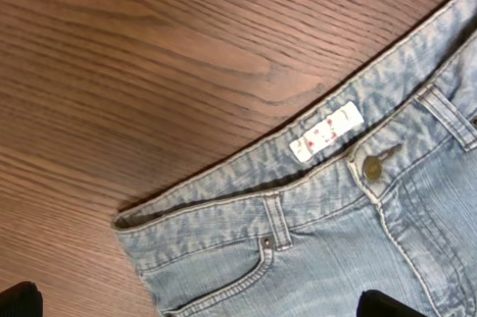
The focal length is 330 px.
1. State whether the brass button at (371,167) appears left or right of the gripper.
Right
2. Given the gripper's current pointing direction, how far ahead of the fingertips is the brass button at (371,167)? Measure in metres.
Approx. 0.158m
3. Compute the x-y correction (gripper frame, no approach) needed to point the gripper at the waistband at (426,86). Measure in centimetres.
Right 15.5cm and up 3.4cm
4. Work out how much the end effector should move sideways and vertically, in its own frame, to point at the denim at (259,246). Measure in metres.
Right 0.049m and down 0.094m
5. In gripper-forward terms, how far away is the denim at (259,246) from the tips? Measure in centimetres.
Approx. 15.3cm
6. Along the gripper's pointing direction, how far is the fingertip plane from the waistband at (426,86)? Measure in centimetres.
Approx. 16.2cm
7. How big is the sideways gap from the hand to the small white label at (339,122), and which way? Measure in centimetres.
Right 9.9cm
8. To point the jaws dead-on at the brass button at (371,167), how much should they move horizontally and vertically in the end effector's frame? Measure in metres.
Right 0.128m and down 0.025m
